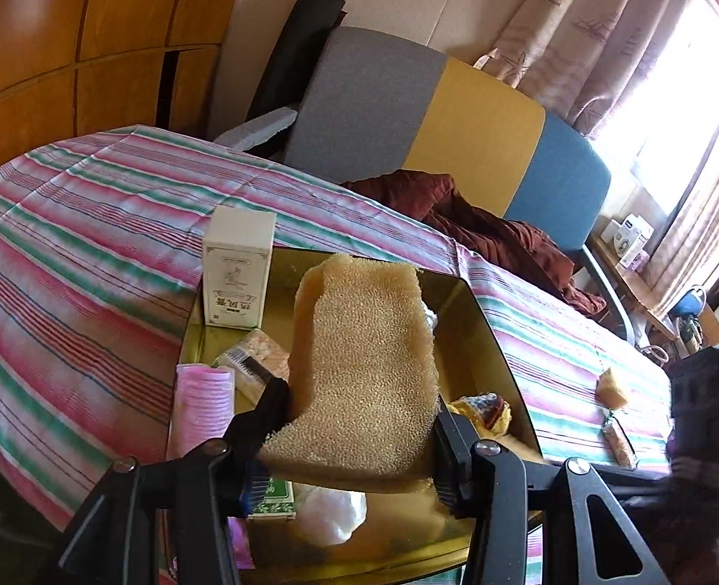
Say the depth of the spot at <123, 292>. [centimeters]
Its depth is about 25.0 centimeters.
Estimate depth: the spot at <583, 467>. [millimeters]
Maybe 61 millimeters.
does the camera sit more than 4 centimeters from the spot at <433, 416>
Yes.
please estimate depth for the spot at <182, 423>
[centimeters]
Roughly 15.0 centimeters.
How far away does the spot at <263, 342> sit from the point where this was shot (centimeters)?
Around 25.2 centimeters.
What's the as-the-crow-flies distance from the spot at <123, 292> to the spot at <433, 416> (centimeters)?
30.2 centimeters
